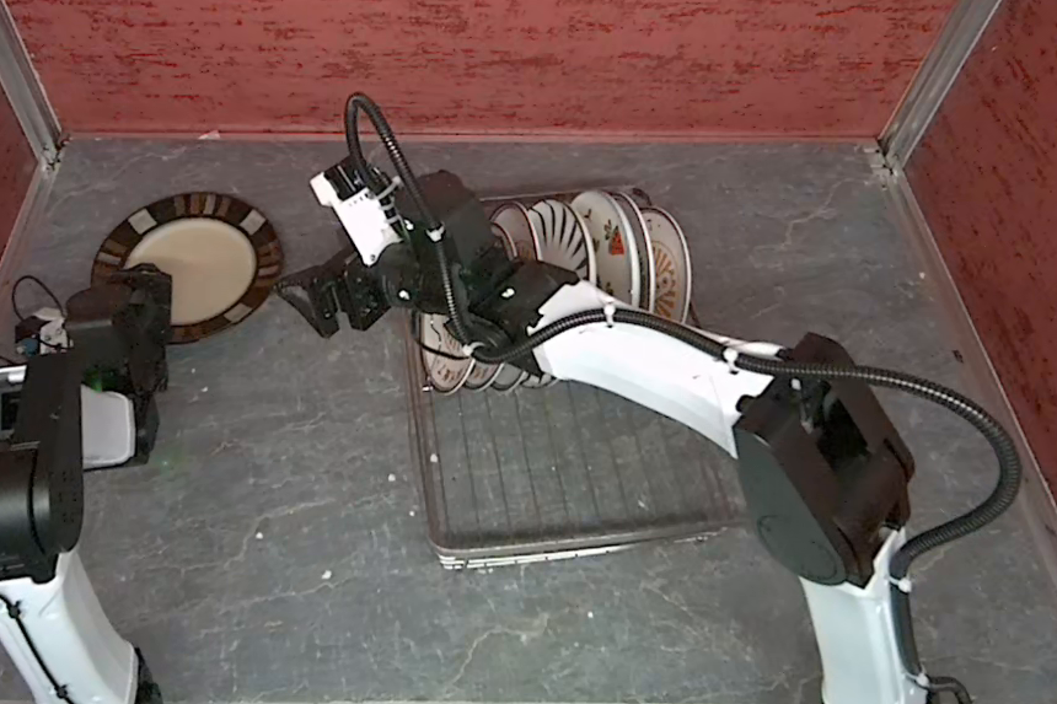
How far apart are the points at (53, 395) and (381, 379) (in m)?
0.494
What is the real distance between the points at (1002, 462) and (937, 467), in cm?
53.6
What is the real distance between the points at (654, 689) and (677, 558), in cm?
12.7
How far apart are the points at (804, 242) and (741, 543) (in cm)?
43.0
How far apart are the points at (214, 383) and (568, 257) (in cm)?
42.1
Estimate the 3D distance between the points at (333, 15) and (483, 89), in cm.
22.9
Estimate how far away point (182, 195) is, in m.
1.153
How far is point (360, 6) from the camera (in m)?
1.108
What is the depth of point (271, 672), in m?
0.806
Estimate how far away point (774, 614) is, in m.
0.843
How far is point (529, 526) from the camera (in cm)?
89.2
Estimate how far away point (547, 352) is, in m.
0.653
